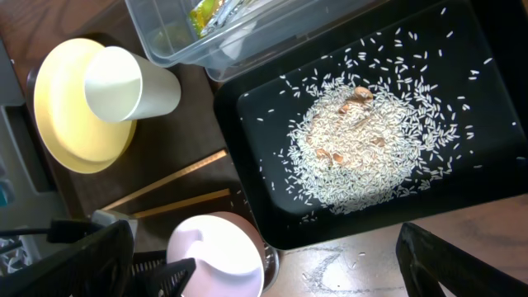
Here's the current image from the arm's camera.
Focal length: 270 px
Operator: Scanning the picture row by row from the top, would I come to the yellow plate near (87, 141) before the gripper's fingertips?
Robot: yes
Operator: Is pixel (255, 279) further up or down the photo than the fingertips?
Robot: down
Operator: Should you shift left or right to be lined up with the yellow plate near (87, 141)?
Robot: left
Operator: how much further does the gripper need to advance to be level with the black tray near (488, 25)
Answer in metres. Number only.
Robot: 0.186
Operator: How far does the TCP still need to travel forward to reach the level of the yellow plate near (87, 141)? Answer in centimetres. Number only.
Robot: 28.6
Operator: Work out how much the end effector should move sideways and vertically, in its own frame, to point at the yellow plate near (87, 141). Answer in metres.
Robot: left 0.259, down 0.084
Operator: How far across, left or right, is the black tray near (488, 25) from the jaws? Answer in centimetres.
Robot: right 19.8
